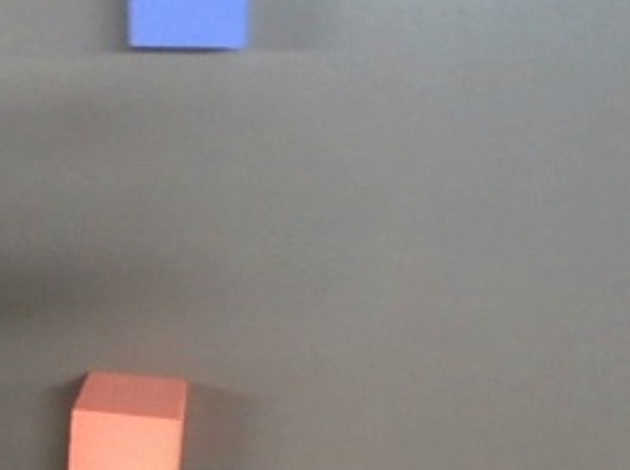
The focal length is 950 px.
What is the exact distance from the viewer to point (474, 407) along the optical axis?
60.6 cm

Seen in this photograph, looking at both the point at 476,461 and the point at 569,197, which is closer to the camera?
the point at 569,197

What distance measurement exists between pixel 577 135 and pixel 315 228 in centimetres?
16.1

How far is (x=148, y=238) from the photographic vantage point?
22.36 inches

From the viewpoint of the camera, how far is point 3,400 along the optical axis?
589mm

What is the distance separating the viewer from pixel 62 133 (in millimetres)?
549

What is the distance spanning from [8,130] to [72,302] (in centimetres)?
11.2

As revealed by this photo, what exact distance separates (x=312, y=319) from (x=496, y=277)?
0.113m

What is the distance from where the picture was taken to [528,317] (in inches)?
23.33

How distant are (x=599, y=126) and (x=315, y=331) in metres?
0.206

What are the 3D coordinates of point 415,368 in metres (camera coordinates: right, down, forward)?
(0.061, 0.083, 0.597)

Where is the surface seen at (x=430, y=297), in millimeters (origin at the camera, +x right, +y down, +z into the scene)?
(69, 38, 586)

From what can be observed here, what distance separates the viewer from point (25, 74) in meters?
0.539

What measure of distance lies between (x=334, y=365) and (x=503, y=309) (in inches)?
4.27

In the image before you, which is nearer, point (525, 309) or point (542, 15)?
point (542, 15)

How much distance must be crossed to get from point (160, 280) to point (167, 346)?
0.043 metres

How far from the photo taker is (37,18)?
0.532 m

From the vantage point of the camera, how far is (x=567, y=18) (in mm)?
549

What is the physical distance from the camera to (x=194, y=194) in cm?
56.2

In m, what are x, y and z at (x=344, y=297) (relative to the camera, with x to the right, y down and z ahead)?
(0.017, 0.038, 0.584)
